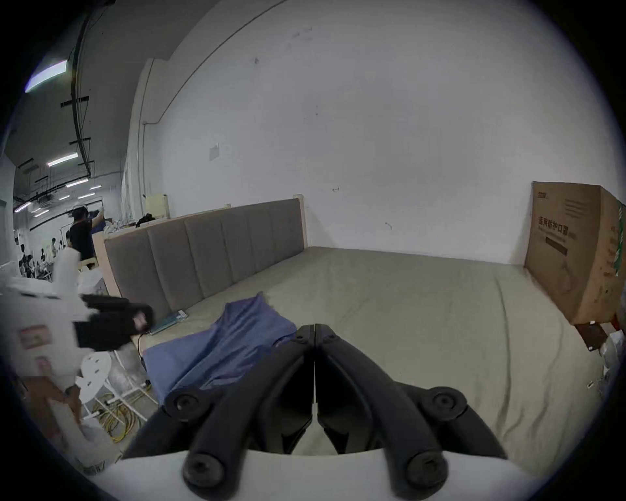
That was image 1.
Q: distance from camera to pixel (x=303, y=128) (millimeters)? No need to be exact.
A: 1105 mm
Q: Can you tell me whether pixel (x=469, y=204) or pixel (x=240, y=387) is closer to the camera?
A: Pixel (x=240, y=387)
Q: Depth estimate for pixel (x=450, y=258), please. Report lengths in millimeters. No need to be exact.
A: 856 mm
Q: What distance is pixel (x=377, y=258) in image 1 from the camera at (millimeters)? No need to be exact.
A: 970 mm
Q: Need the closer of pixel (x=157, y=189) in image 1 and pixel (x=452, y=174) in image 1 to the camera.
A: Pixel (x=452, y=174) in image 1
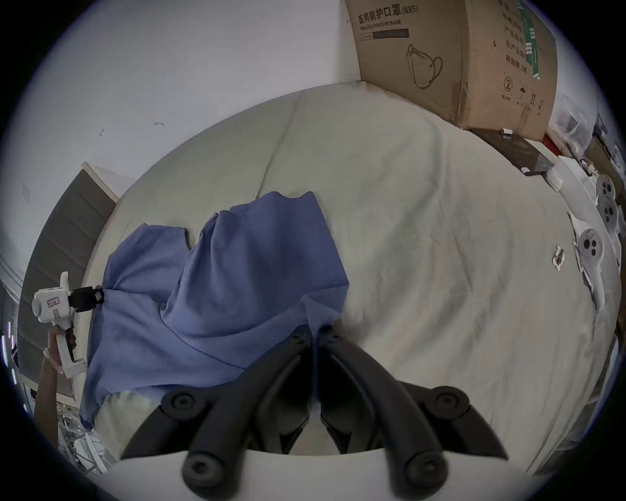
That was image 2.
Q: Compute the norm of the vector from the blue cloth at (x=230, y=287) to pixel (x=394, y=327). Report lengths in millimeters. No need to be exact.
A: 139 mm
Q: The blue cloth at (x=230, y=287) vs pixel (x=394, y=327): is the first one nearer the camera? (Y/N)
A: N
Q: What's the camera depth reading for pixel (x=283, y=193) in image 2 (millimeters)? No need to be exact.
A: 219 mm
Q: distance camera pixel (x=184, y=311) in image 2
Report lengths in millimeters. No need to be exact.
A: 142 mm
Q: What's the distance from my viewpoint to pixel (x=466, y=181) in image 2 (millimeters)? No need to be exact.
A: 171 mm
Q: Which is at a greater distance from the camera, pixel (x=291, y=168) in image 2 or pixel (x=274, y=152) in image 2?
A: Pixel (x=274, y=152) in image 2
